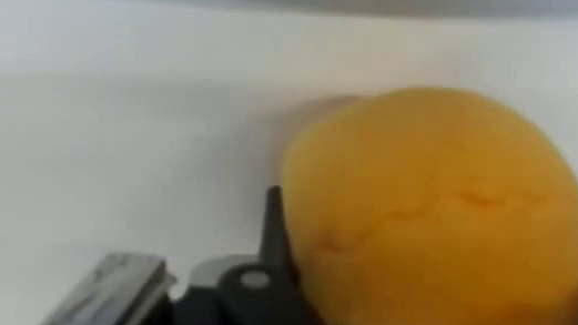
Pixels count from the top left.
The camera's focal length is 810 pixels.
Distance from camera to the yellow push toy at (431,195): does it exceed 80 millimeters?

yep

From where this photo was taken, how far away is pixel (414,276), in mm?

133 millimeters

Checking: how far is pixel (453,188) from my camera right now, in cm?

13.8 centimeters

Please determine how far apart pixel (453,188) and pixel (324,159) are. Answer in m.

0.024 meters

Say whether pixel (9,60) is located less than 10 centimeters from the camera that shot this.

nope

